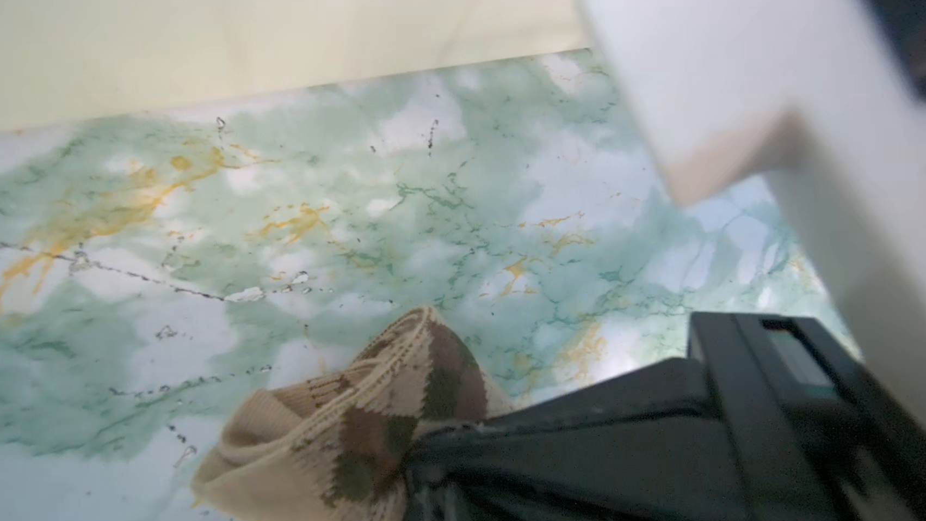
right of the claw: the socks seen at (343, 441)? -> nope
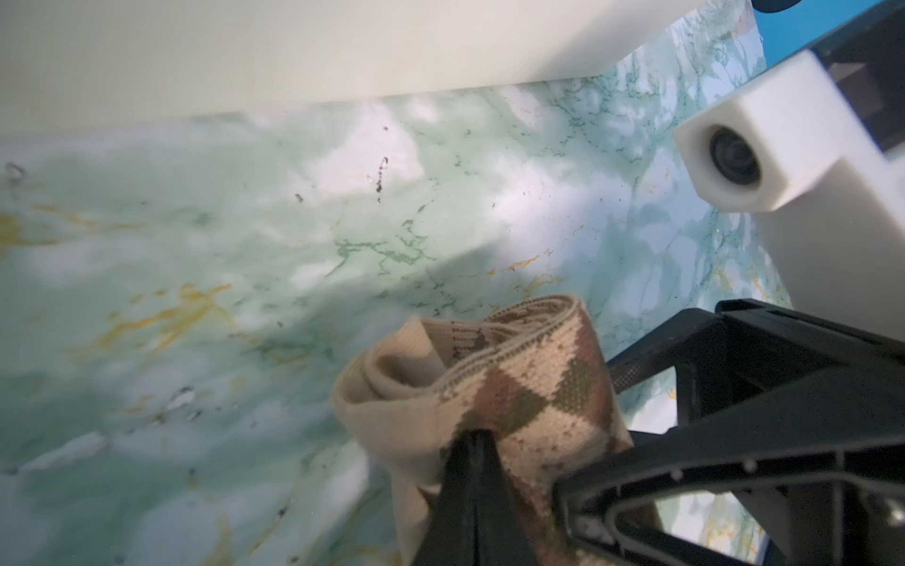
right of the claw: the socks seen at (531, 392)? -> yep
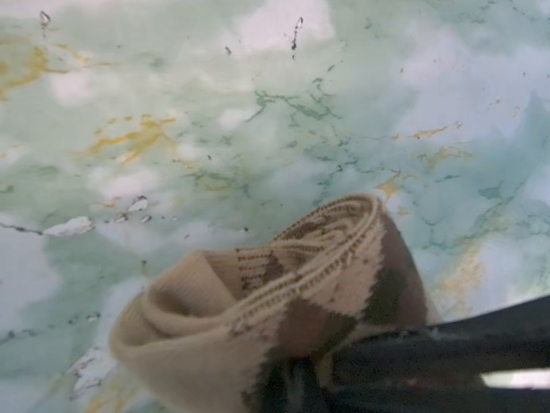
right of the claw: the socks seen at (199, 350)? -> nope
